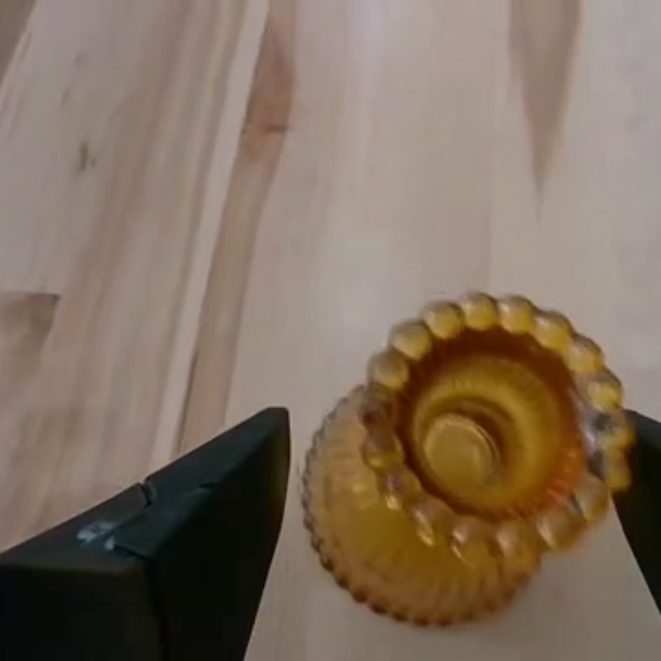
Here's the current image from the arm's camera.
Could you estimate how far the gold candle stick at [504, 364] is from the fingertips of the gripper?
roughly 2 cm

